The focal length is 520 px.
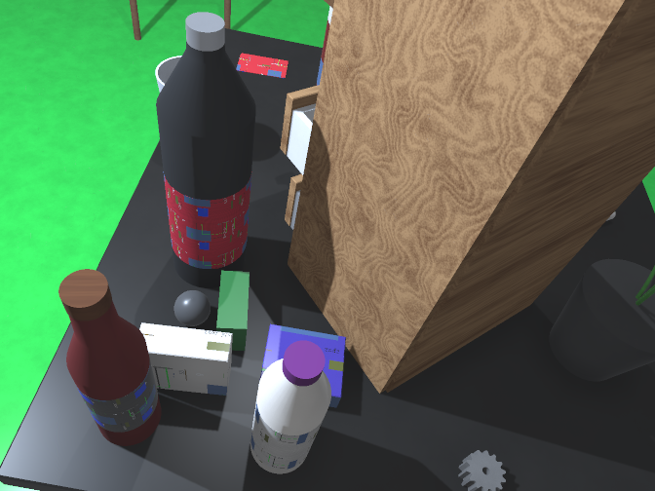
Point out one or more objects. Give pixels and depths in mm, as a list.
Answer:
- block (234,307): 548 mm
- card (262,65): 911 mm
- bottle (289,408): 389 mm

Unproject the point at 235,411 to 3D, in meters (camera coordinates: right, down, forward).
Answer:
(-0.095, 0.171, 0.530)

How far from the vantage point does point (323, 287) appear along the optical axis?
592 mm

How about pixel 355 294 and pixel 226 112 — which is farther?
pixel 355 294

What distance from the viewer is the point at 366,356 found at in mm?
562

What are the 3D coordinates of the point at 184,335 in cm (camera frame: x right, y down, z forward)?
(-13.5, 8.5, 48.3)

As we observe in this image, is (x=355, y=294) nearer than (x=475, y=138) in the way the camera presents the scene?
No

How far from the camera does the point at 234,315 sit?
0.542m

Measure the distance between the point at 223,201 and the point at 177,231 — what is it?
0.078 m

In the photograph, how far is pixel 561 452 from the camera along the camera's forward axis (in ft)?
1.850

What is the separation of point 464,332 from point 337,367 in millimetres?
142

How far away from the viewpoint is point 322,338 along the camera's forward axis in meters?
0.565

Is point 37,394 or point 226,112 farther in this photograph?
point 37,394

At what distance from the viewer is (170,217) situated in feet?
1.791

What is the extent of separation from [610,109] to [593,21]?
0.273 ft

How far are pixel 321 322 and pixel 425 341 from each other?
0.157 metres

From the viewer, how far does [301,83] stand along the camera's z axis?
899mm

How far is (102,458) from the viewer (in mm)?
481
